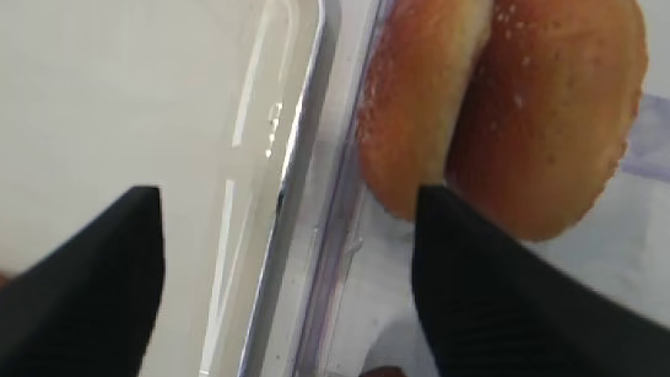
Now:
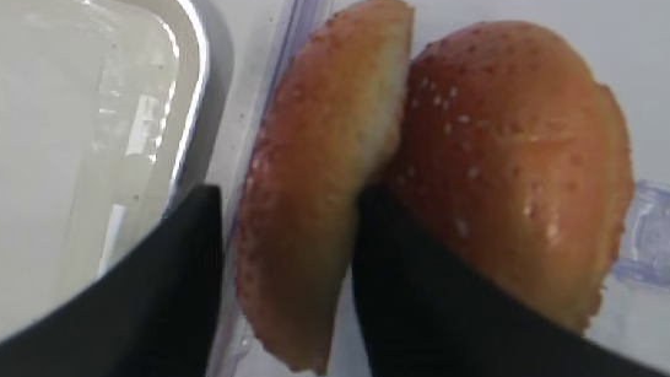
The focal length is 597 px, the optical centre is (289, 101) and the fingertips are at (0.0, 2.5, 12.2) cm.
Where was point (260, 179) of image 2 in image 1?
[386, 74]
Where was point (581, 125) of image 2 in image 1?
[604, 19]
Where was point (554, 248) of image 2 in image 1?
[586, 107]
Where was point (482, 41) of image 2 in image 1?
out of view
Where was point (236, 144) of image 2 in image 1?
[344, 84]
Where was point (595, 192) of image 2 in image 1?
[616, 65]
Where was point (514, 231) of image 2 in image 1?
[557, 97]
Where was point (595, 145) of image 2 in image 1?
[616, 32]
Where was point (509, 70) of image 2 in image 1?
out of view
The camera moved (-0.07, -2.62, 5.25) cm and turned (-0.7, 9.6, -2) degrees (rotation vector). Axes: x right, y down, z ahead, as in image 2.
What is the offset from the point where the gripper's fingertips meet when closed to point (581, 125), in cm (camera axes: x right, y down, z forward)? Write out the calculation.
In image 1: (604, 19)
Lens distortion: small
Corrected for the turn = (604, 19) rotated by (0.7, -9.6, 2) degrees = (488, 26)
Shift in y = 26 - 125 = -99 px
Pixels from centre = 26 - 101 = -75 px
Depth = (focal length * move down - pixels from centre * move ahead) / shift = (597 * (-2.62) - (-75) * 5.25) / (-99) = (-1564.14 - (-393.75)) / (-99) = -1170.39 / (-99) = 11.8 cm
Right of the camera = (x - centre x) * depth / focal length = (581 - 289) * 11.8 / 597 = 5.8 cm
Down from the camera = (y - centre y) * depth / focal length = (125 - 101) * 11.8 / 597 = 0.5 cm
From the fingertips = (right, down, depth) - fingertips = (5.8, 0.5, 11.8) - (0.0, 2.5, 12.2) = (5.8, -2.0, -0.4) cm
Between the fingers? no
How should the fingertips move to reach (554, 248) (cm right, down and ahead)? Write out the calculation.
In image 1: (586, 107)
Lens distortion: small
Corrected for the turn = (586, 107) rotated by (0.7, -9.6, 2) degrees = (470, 108)
Shift in y = 108 - 248 = -140 px
Pixels from centre = 108 - 101 = 7 px
Depth = (focal length * move down - pixels from centre * move ahead) / shift = (597 * (-2.62) - 7 * 5.25) / (-140) = (-1564.14 - 36.75) / (-140) = -1600.89 / (-140) = 11.4 cm
Right of the camera = (x - centre x) * depth / focal length = (554 - 289) * 11.4 / 597 = 5.1 cm
Down from the camera = (y - centre y) * depth / focal length = (248 - 101) * 11.4 / 597 = 2.8 cm
From the fingertips = (right, down, depth) - fingertips = (5.1, 2.8, 11.4) - (0.0, 2.5, 12.2) = (5.1, 0.3, -0.8) cm
Between the fingers? no
